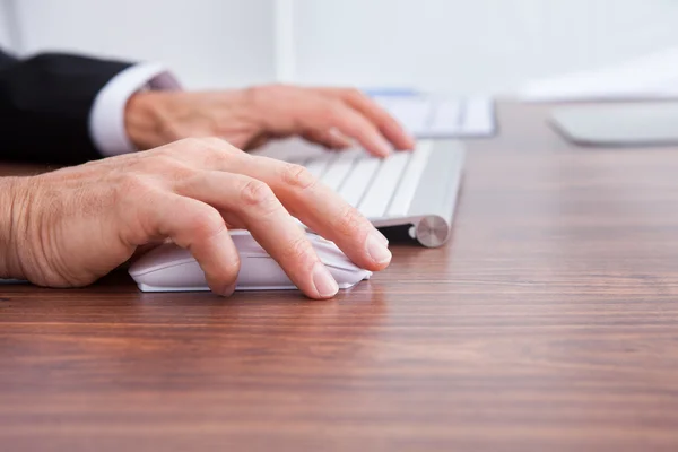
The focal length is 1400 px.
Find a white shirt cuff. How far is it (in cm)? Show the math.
Position in the image: (116, 104)
Edges: (95, 145), (154, 63)
Span in the image = √((154 - 95)² + (145 - 63)²) = 101 px
Physical span ≈ 6.7 cm
Distance from the camera = focal length × physical span / span in the image = 1400 × 6.7 / 101 = 92.9 cm
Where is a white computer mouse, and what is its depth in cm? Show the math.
Position in the image: (252, 267)
Edges: (130, 271), (370, 271)
Span in the image = 370 - 130 = 240 px
Physical span ≈ 10.7 cm
Distance from the camera = focal length × physical span / span in the image = 1400 × 10.7 / 240 = 62.4 cm
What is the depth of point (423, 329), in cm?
57.8
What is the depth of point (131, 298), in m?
0.620
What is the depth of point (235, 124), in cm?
91.8
